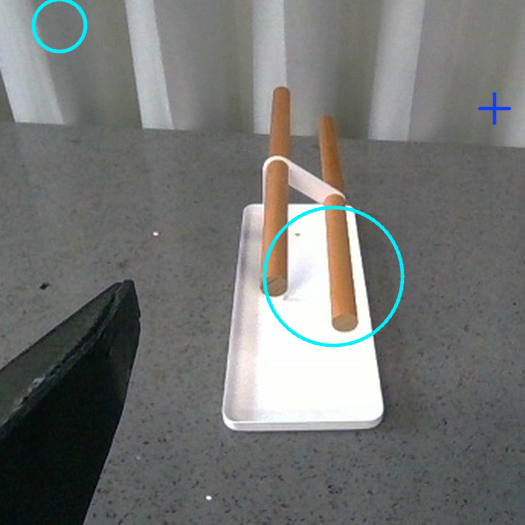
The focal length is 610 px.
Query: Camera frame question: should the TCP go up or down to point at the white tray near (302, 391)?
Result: The answer is down.
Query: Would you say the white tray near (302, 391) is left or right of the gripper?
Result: For the white tray near (302, 391), it's left.
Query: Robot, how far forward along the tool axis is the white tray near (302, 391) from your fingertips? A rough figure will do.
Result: Roughly 21 centimeters.
